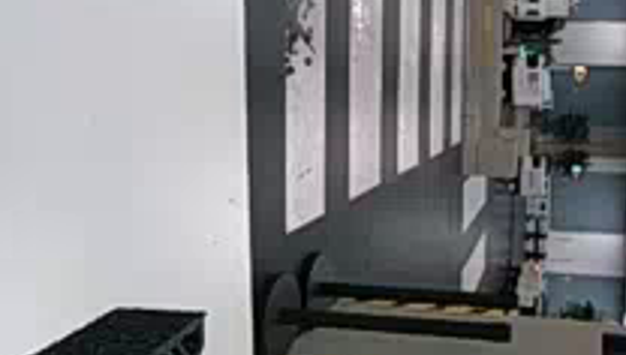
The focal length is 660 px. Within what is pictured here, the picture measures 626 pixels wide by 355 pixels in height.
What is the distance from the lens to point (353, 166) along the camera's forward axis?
3.358 metres

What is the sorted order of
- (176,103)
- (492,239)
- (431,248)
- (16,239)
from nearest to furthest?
1. (16,239)
2. (176,103)
3. (431,248)
4. (492,239)

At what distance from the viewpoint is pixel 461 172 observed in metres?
6.510

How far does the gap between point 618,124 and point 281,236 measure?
10.794 metres

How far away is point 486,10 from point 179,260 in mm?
6894

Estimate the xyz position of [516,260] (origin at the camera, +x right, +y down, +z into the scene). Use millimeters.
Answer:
(3969, 1632, 12401)

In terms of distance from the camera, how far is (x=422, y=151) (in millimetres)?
4854

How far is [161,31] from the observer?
543 mm

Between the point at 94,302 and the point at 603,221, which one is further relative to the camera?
the point at 603,221

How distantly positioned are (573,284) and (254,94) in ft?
37.574

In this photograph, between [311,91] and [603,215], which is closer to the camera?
[311,91]

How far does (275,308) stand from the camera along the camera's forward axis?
2.503 metres

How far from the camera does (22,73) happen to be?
42.3cm

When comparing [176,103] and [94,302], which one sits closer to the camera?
[94,302]

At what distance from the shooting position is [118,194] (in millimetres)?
509

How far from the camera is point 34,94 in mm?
432

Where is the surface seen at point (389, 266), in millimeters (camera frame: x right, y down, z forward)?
(492, 552, 4108)

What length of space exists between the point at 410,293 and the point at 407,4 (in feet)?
7.046

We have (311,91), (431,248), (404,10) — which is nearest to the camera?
(311,91)

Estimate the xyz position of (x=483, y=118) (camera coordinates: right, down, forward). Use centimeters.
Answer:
(184.2, -63.2, 686.6)

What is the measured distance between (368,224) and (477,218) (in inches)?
177.97

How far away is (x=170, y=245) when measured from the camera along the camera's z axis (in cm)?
57.4

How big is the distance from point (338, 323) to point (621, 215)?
35.974 ft
